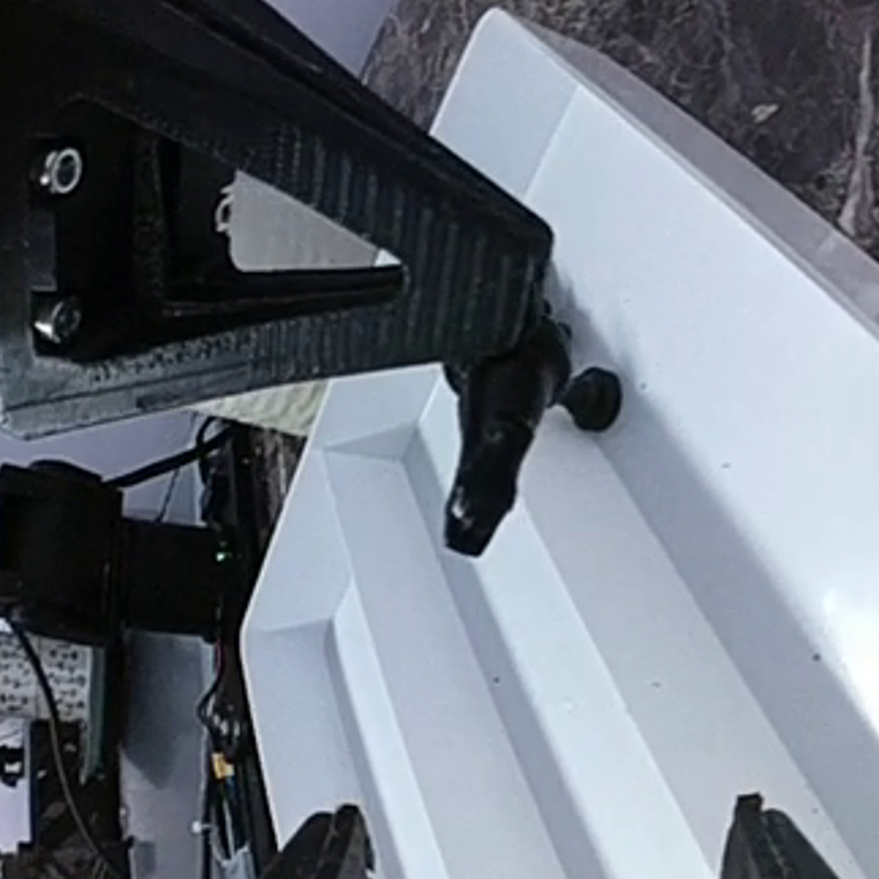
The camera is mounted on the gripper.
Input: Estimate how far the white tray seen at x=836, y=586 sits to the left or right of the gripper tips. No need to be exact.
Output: Right 5 centimetres.
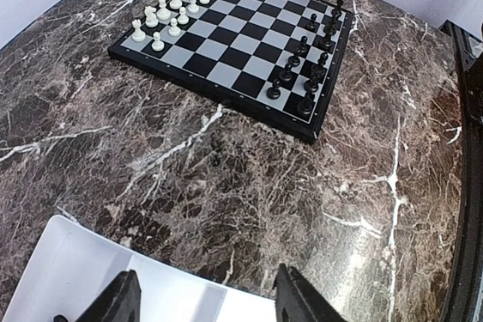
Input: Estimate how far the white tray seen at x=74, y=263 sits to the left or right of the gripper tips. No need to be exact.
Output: Left 12 centimetres.
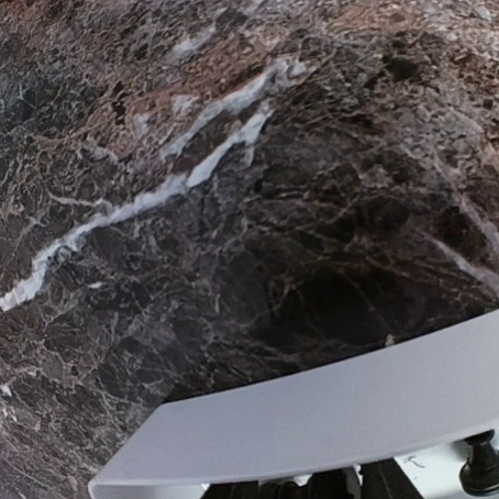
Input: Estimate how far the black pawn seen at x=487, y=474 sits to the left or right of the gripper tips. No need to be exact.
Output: Right 5 centimetres.
